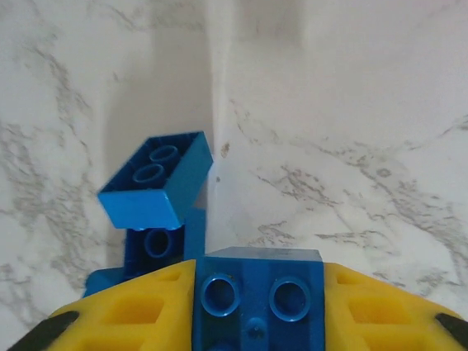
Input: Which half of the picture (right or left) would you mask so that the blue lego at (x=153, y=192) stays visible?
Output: Right
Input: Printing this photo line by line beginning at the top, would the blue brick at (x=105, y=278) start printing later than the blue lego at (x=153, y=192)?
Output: Yes
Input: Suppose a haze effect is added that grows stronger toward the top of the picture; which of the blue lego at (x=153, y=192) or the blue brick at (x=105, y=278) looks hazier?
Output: The blue lego
